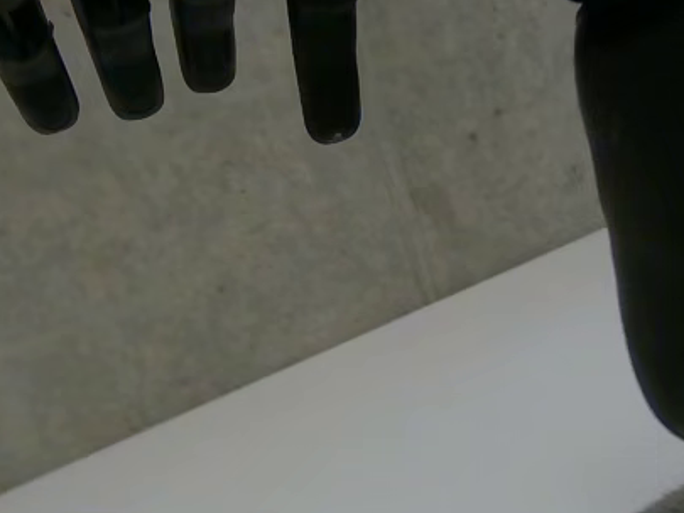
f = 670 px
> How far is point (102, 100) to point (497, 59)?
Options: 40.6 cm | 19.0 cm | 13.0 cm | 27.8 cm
40.6 cm
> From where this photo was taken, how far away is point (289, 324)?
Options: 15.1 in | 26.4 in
26.4 in
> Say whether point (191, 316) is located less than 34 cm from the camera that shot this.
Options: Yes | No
No
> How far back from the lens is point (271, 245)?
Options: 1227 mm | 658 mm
658 mm
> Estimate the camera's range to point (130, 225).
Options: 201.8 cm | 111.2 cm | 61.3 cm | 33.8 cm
61.3 cm
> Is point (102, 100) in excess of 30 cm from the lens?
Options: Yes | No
Yes
